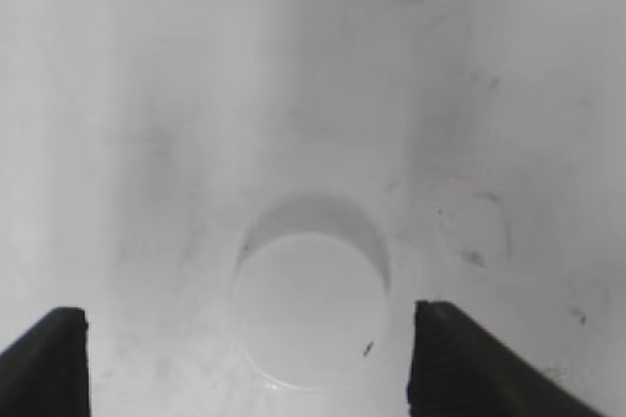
so is the cap @ (310, 307) left of the tool tip or what
Yes or no? no
Measured only along the gripper's pointing direction, how far away from the fingertips is the cap @ (310, 307)? Report lengths in centimeters. ~3.8 cm
